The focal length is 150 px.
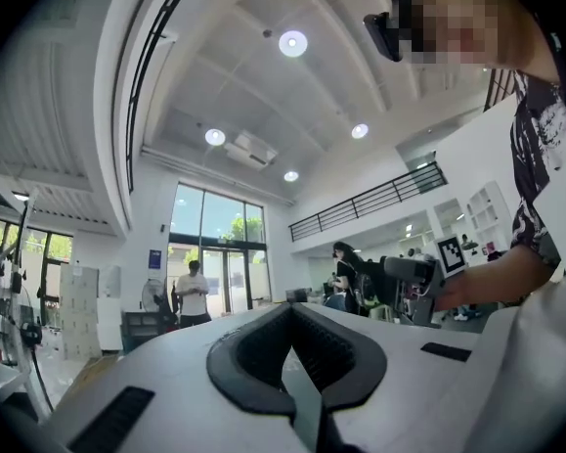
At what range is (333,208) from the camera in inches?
224.90

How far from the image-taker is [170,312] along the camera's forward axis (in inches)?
109.04

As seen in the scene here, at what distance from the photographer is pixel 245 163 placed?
504.1 cm

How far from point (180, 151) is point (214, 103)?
1982mm

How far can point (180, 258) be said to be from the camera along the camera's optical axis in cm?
374.2

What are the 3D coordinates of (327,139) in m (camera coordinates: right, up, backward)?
(1.835, 3.623, -5.495)

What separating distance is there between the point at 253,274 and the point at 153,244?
343.3 cm

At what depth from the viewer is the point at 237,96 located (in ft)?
11.31

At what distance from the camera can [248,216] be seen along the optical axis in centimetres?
611.5

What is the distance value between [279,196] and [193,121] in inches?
175.89

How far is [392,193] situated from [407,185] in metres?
0.60

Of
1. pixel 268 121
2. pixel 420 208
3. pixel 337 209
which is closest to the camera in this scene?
pixel 420 208

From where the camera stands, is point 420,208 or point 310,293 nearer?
point 420,208

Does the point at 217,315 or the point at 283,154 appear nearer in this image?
the point at 217,315

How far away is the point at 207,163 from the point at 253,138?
188.7 cm

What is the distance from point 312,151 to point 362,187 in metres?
2.66

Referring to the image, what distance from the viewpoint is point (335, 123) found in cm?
480.9

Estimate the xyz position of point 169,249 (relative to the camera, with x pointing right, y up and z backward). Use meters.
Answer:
(-3.198, -0.614, -3.582)

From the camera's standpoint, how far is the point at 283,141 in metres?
5.33

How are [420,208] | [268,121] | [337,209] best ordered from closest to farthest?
[420,208] < [268,121] < [337,209]

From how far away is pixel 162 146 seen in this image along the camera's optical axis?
3.78 m

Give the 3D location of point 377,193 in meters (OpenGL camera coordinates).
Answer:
(3.216, 1.154, -4.459)

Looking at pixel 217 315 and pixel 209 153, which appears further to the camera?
pixel 209 153
